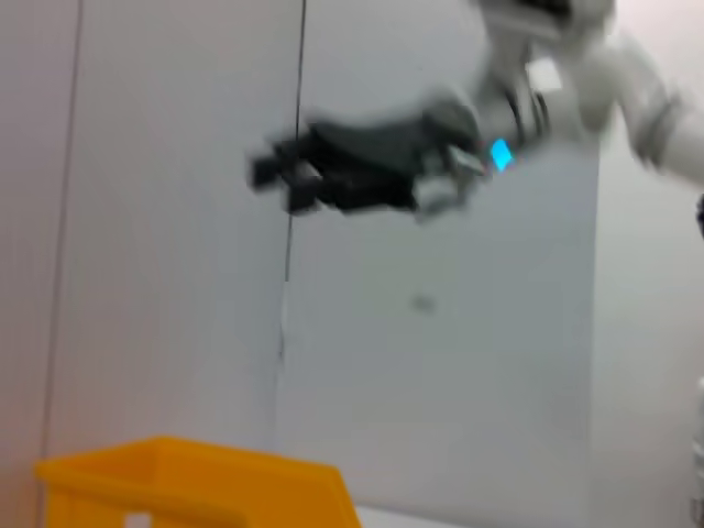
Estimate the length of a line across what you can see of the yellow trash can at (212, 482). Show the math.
Physical size ≈ 22.0 cm
Endpoints: (44, 482), (342, 482)
Size in pixels = 342 − 44 = 298 px
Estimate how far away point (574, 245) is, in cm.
81.8
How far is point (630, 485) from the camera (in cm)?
247.4
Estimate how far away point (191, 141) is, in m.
0.737
